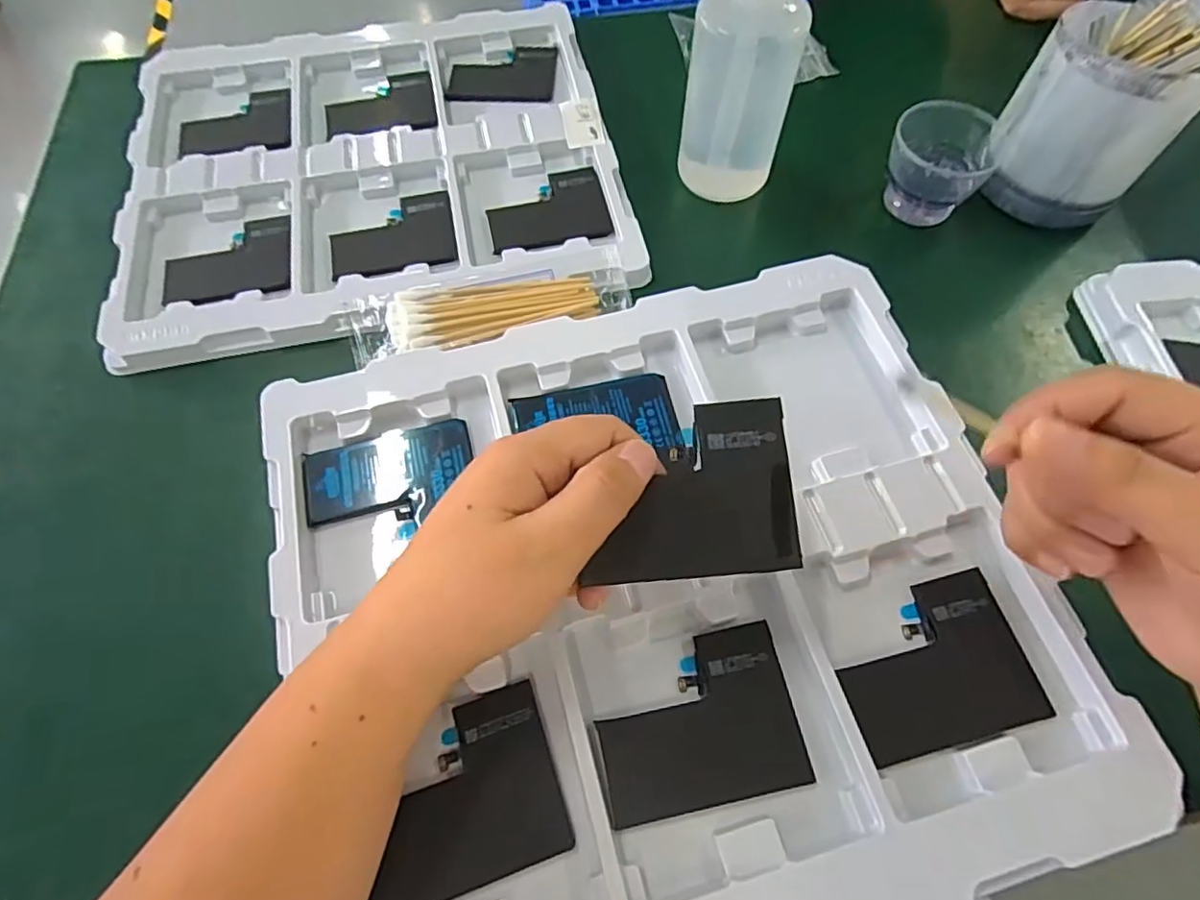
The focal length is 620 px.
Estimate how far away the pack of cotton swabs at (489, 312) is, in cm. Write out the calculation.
Edges: (349, 335), (625, 278)
Physical size: about 16.2 cm
Size in pixels = sqrt((625 - 349)^2 + (335 - 278)^2) = 282 px
Depth = focal length * physical size / size in pixels = 620 * 16.2 / 282 = 35.6 cm
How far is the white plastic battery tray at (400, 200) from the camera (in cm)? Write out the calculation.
Edges: (96, 328), (642, 231)
Physical size: about 37.5 cm
Size in pixels = sqrt((642 - 96)^2 + (328 - 231)^2) = 555 px
Depth = focal length * physical size / size in pixels = 620 * 37.5 / 555 = 41.9 cm
